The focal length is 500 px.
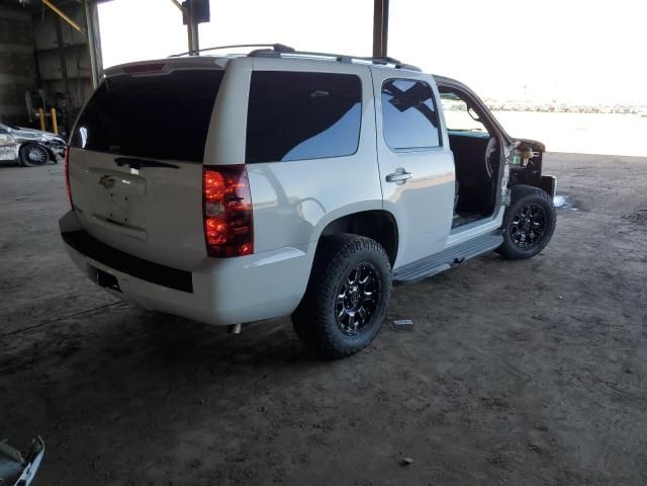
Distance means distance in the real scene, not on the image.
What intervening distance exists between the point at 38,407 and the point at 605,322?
3.81m

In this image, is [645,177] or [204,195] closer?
[204,195]

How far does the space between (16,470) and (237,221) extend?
1.36 meters

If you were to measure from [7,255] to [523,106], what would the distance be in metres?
35.4

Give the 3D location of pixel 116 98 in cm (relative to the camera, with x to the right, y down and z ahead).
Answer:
(-122, -85, 297)

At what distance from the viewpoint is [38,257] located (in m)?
5.24

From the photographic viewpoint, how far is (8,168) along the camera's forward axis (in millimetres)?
12094

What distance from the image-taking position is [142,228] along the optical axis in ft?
8.80

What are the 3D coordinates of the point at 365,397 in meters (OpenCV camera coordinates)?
(0.24, 0.86, 2.83)

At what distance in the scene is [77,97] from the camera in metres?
19.5

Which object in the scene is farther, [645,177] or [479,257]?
[645,177]

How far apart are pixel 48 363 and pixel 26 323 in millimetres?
747

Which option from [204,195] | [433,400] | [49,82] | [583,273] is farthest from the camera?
[49,82]

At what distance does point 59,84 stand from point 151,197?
2076 cm

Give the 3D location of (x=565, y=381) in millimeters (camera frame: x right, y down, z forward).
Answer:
(1434, 817, 2986)

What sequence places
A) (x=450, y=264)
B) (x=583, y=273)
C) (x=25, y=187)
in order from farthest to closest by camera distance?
1. (x=25, y=187)
2. (x=583, y=273)
3. (x=450, y=264)

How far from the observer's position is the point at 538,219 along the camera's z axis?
5.24m

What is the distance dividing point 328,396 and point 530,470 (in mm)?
1081

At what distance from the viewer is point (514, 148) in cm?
478

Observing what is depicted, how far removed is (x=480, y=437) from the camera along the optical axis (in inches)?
98.0

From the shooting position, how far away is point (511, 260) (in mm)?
5230

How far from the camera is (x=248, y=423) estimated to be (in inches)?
102

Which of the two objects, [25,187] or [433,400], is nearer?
[433,400]
